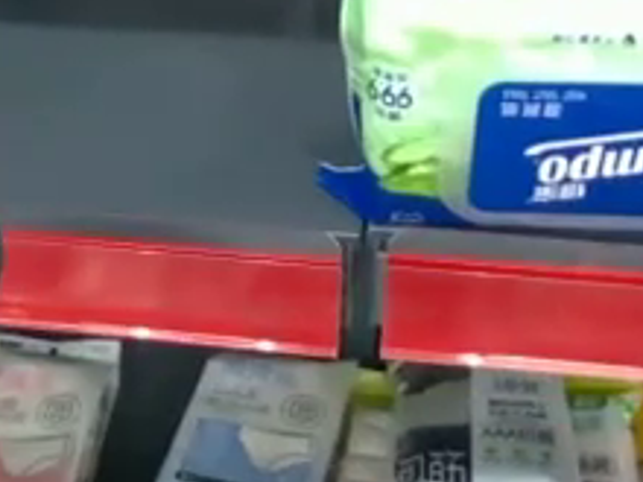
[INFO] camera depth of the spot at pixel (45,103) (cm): 42.3
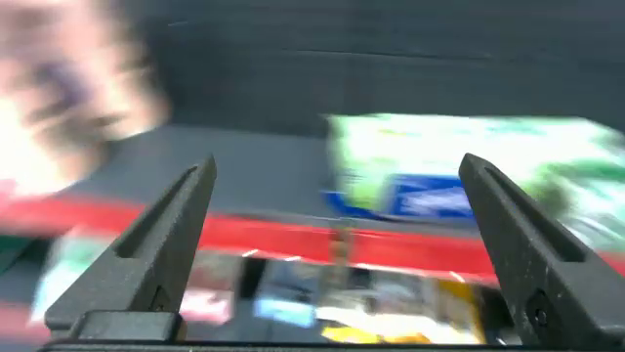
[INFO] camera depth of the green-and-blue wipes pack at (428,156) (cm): 25.6
